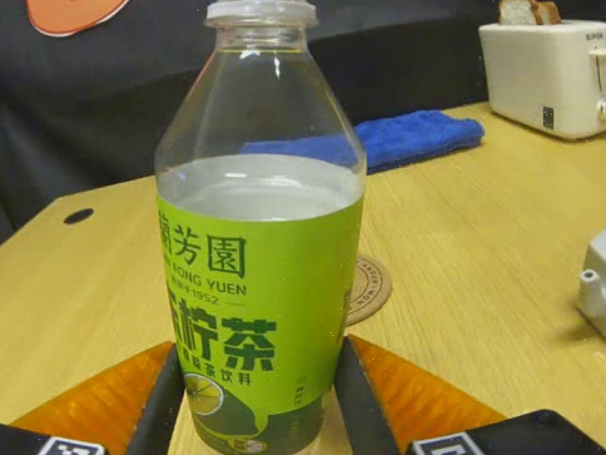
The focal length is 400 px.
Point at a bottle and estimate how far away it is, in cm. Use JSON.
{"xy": [258, 153], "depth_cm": 9.4}
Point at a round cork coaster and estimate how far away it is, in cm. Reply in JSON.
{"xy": [369, 291], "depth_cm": 26.1}
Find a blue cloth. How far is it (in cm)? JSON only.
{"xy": [413, 137], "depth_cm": 48.4}
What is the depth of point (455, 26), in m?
0.565
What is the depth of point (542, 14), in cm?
38.1
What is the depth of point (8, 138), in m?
0.740
